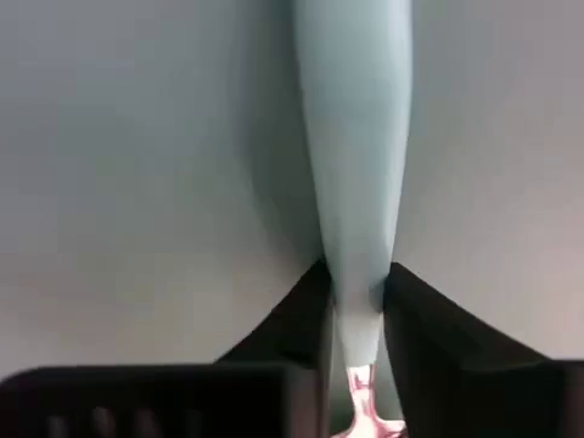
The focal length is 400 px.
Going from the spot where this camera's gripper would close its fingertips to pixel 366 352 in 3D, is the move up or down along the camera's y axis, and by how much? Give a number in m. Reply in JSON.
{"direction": "down", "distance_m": 0.020}

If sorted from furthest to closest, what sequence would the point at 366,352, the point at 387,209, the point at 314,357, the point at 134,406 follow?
the point at 366,352 > the point at 387,209 > the point at 314,357 > the point at 134,406

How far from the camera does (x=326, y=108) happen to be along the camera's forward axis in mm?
75

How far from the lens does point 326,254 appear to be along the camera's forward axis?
97 mm

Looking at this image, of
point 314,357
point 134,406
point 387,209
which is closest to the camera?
point 134,406

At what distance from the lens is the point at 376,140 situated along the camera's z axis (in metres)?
0.077

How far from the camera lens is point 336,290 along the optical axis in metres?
0.100

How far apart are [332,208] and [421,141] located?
28 mm

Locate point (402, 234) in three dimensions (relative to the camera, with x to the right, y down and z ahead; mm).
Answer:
(30, 4, 107)

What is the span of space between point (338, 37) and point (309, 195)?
3.9cm

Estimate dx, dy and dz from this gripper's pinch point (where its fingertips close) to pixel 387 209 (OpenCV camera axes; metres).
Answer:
(0.001, -0.020, -0.021)

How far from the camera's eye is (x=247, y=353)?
0.062 metres

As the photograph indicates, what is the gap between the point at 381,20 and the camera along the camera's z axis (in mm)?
66

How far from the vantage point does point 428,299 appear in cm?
8.0

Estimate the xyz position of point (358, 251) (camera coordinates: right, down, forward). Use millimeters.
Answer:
(15, 7, 91)

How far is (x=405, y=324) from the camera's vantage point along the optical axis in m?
0.082

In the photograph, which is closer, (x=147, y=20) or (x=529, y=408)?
(x=529, y=408)

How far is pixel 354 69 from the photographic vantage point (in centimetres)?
7.0

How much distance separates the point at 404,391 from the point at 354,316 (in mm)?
23

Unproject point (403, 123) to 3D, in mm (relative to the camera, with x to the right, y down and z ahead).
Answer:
(22, -19, 77)

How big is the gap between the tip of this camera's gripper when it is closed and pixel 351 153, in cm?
4.3

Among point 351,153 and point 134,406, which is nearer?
point 134,406

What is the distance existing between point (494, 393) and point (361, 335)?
0.190ft

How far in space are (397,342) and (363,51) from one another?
6.2 centimetres

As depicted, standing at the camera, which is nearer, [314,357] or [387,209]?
[314,357]

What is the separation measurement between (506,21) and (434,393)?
0.075 metres
